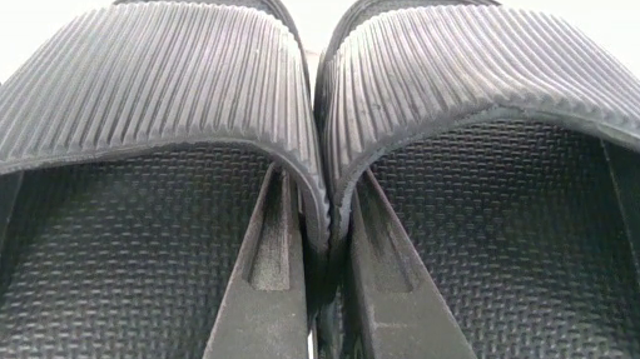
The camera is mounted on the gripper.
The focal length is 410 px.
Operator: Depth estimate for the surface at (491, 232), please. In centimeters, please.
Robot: ~11.6 cm
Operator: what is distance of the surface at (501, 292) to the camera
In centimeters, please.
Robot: ~10.9 cm
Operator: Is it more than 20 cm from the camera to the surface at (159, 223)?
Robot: nope
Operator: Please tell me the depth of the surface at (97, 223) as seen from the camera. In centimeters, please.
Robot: ~10.5 cm
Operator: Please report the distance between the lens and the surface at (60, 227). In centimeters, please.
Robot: ~10.3 cm
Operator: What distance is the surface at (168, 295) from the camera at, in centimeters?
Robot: ~10.0 cm
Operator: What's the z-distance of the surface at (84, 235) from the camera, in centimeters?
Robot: ~10.4 cm
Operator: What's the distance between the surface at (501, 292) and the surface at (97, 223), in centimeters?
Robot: ~10.8 cm
